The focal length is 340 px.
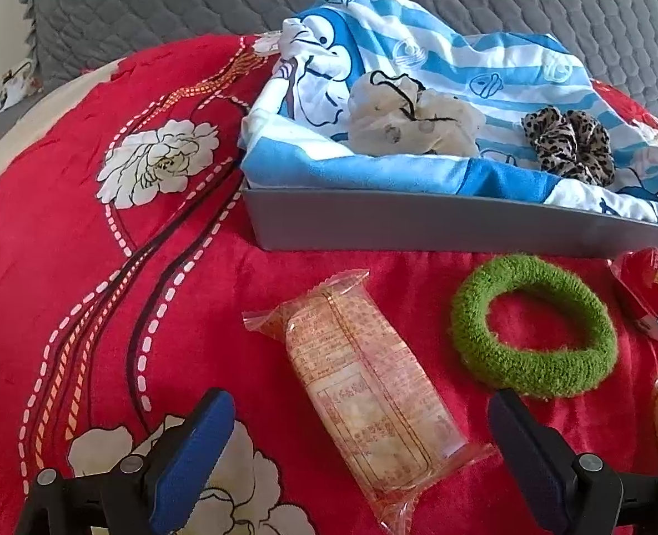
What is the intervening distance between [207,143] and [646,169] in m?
0.331

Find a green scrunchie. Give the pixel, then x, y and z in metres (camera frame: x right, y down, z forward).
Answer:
(534, 325), at (0.097, 0.026, 0.140)

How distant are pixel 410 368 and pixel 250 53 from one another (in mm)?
380

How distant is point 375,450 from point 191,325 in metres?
0.095

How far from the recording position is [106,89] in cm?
28.6

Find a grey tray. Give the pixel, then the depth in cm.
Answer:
(453,235), 16.2 cm

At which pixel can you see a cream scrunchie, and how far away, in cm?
[409, 116], 16.1 cm

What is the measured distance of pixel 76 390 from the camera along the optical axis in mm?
115

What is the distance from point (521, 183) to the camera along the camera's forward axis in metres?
0.142

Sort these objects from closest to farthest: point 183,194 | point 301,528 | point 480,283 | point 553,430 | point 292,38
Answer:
1. point 553,430
2. point 301,528
3. point 480,283
4. point 183,194
5. point 292,38

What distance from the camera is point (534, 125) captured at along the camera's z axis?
0.700 feet

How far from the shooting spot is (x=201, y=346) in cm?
13.8

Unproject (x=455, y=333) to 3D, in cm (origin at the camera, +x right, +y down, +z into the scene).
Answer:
(5.2, 2.7, 13.2)

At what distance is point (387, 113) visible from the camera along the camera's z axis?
0.561 ft

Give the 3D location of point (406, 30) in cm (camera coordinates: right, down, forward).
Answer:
(6.4, -22.1, 25.7)

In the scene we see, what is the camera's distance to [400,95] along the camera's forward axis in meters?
0.170

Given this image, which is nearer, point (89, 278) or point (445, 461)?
point (445, 461)

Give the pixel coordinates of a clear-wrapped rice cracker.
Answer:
[370,388]

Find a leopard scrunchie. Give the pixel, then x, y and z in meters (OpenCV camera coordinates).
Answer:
(570, 141), at (0.169, -0.096, 0.189)

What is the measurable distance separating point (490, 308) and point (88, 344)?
18.8 centimetres

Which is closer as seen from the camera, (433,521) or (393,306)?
(433,521)

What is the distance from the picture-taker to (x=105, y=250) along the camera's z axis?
159 millimetres
